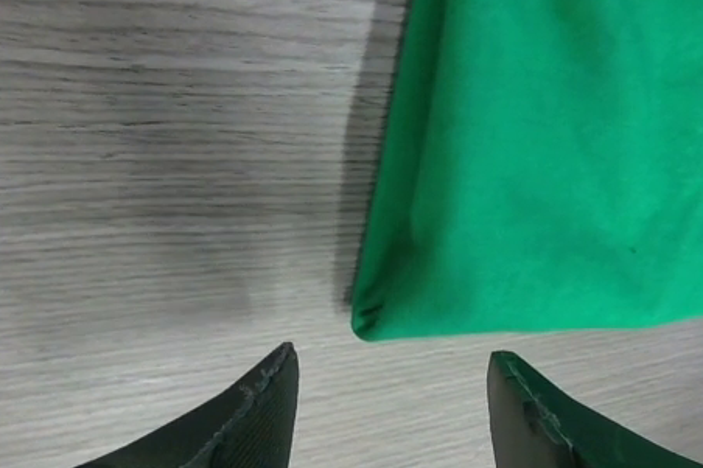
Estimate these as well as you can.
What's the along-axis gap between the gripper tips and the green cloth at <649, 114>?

2.8 inches.

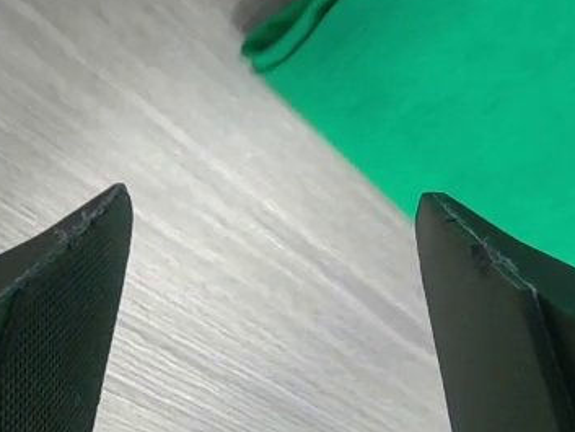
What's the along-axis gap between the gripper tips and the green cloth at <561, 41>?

2.8 inches.

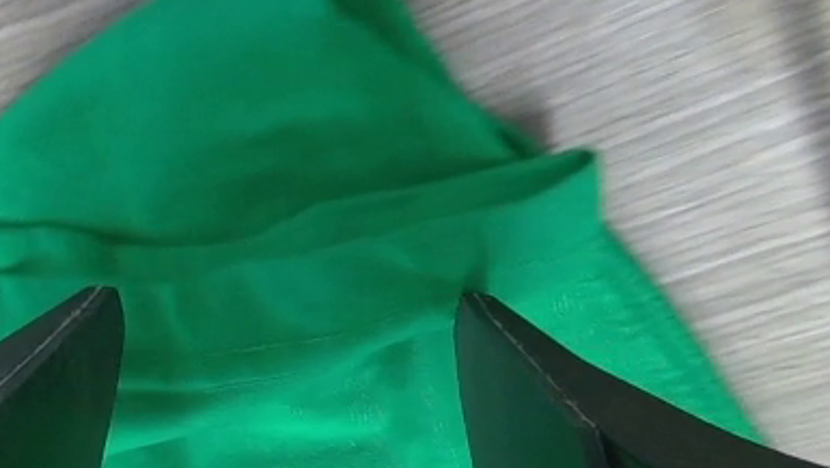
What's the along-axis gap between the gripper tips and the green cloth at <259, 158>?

1.1 inches.

